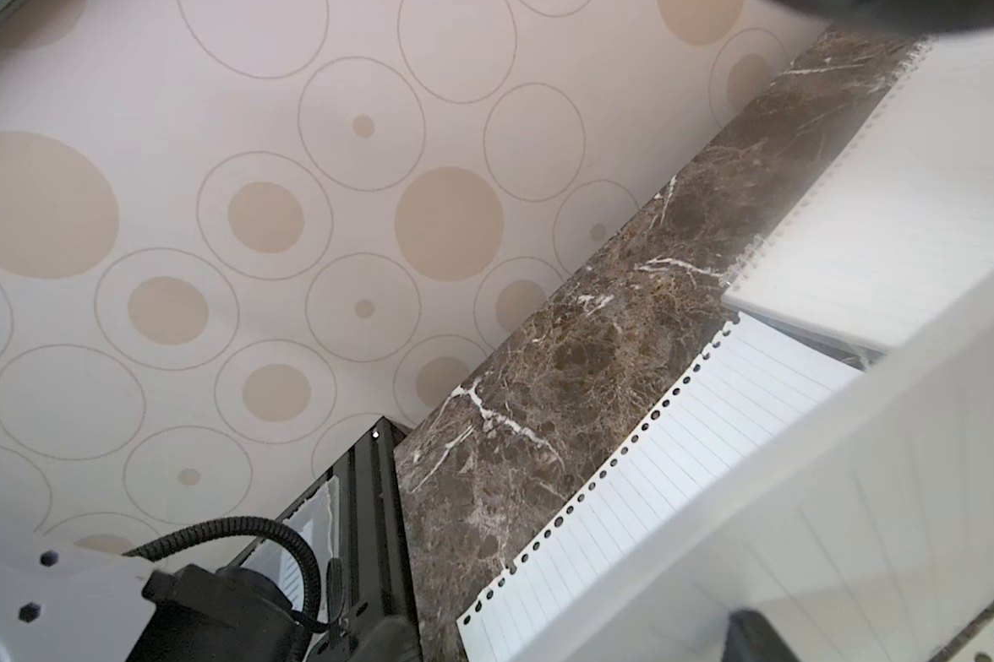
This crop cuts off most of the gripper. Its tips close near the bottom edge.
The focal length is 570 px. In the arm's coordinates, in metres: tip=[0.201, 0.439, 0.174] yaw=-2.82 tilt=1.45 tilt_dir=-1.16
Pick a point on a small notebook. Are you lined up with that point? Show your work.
Small notebook: at (756, 377)
Where the gripper would land, going straight down: below the image
Gap right in the image ≈ 0.019 m
Gap up in the image ≈ 0.200 m
Image right, in the arm's axes = (cos(yaw), sin(yaw)) = (cos(-2.82), sin(-2.82)) = (-0.949, -0.316)
Image up, in the arm's axes = (-sin(yaw), cos(yaw)) = (0.316, -0.949)
Move = gap right × image right + gap up × image up = 0.019 × (-0.949, -0.316) + 0.200 × (0.316, -0.949) = (0.045, -0.196) m
New position = tip + move = (0.201, 0.439) + (0.045, -0.196) = (0.246, 0.243) m
Distance to move = √(0.045² + (-0.196)²) = 0.201 m
Lined up (within 0.02 m)? 0.201 ≥ 0.02, so no
